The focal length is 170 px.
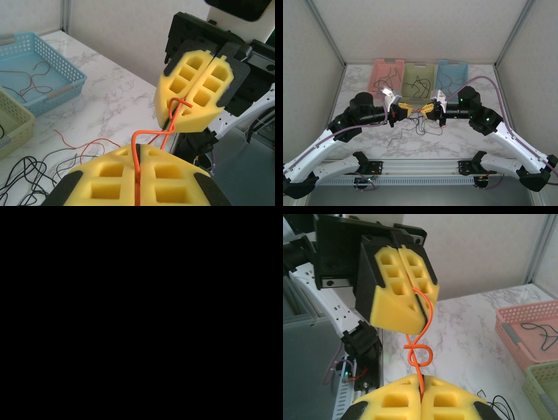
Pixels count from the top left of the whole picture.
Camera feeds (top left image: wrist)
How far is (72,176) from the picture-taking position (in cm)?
6.1

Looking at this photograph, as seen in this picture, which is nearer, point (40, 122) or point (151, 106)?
point (40, 122)

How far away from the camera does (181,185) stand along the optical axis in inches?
2.28

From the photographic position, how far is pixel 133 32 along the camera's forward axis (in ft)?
2.43

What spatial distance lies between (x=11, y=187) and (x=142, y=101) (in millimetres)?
466

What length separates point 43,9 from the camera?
70.9 centimetres

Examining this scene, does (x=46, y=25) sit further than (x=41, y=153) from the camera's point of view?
Yes

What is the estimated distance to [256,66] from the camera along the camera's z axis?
0.14 m

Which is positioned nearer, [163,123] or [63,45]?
[163,123]

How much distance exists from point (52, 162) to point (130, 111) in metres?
0.29

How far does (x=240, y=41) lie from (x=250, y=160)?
0.69 metres

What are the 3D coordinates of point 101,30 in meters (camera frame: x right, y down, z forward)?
(-0.169, -0.347, 0.800)

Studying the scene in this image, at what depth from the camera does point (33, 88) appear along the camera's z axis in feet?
1.72

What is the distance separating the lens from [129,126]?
557mm

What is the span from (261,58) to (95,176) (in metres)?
0.15

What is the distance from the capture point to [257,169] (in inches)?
24.93

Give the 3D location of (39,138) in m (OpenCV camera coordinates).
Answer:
(-0.252, 0.093, 0.432)
